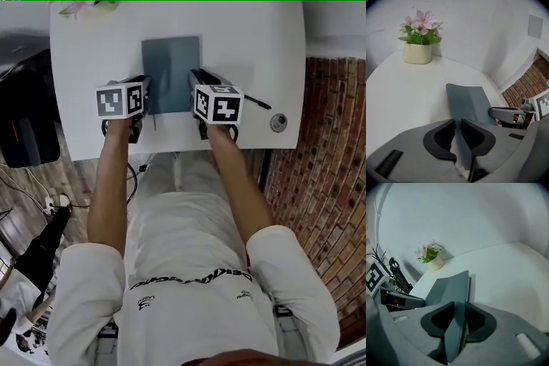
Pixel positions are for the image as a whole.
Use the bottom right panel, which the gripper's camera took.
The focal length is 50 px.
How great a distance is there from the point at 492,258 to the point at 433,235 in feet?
1.414

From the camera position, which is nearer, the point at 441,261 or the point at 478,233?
the point at 478,233

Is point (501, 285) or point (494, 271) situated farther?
point (494, 271)

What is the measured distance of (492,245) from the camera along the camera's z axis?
0.964ft

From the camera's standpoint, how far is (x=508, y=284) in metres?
0.104

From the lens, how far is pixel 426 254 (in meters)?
0.294

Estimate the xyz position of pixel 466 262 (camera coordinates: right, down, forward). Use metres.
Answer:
(0.047, -0.065, 0.275)

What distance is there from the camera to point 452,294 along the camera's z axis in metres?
0.138

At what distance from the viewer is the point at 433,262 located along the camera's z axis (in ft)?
1.124

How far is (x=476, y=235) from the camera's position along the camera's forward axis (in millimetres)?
285

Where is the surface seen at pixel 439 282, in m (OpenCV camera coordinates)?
(-0.071, 0.031, 0.201)

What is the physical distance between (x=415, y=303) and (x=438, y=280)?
11.9 cm

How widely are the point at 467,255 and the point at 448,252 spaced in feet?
0.545

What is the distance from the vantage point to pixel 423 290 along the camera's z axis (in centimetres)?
25.3

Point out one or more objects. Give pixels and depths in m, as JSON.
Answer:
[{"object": "grey notebook", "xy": [448, 287], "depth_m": 0.158}, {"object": "flower pot", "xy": [433, 262], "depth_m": 0.343}, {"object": "white desk", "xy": [509, 276], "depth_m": 0.115}]

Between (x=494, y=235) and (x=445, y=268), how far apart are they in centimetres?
37.4

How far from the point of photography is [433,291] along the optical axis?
181 millimetres

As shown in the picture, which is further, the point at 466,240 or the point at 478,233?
the point at 466,240
